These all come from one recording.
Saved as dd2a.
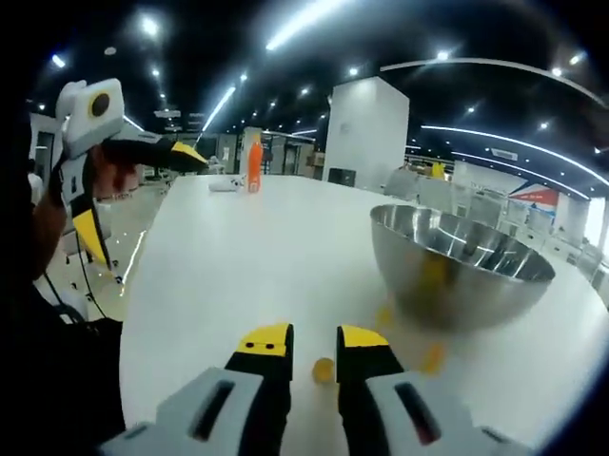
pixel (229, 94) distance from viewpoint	148 in
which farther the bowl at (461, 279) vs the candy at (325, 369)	the candy
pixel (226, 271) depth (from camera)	8 in
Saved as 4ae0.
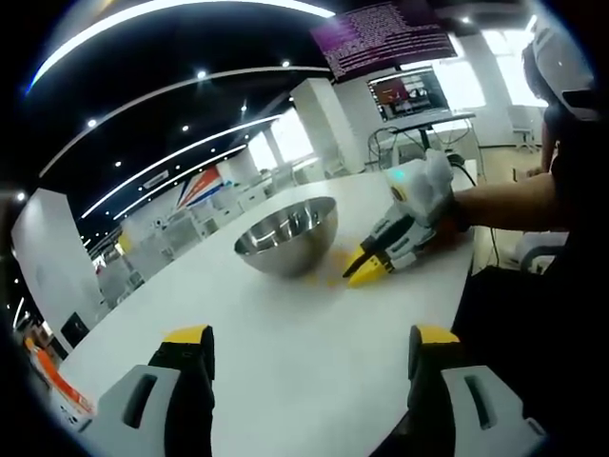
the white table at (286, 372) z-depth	7 in
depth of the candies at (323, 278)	12 in
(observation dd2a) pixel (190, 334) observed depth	4 in
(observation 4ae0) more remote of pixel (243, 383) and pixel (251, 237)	pixel (251, 237)
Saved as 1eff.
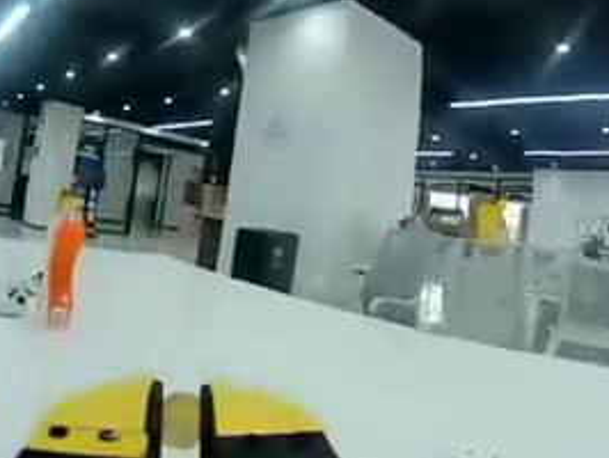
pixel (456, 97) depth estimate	208 in
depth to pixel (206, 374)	28 in
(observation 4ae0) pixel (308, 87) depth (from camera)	134 in
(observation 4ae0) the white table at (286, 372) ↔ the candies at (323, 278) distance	6 in
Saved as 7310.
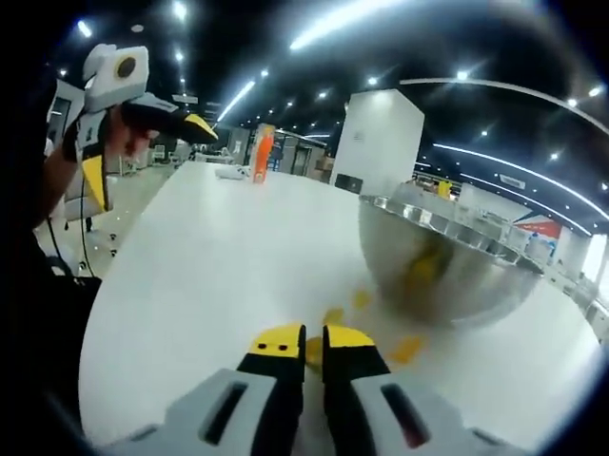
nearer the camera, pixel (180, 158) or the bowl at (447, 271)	the bowl at (447, 271)
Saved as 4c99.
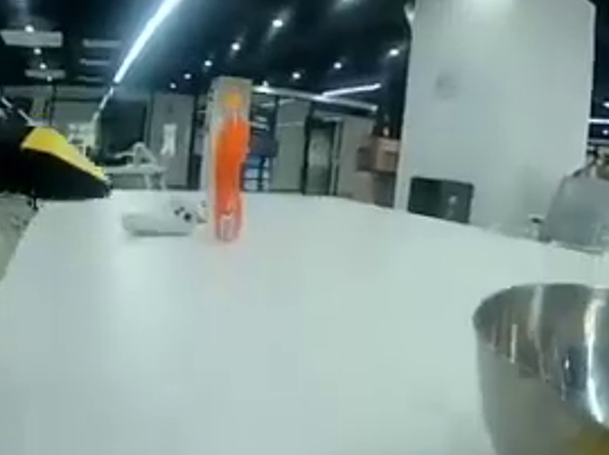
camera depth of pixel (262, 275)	22 in
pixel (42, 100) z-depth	244 in
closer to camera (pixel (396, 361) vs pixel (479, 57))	pixel (396, 361)
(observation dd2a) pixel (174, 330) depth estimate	4 in
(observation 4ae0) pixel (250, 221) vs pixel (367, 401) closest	pixel (367, 401)
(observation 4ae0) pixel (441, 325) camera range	6 in
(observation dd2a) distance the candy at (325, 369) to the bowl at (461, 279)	4 in
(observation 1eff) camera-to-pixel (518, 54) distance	161 in
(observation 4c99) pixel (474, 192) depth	117 in
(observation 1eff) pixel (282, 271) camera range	121 in
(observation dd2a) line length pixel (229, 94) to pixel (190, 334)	209 in
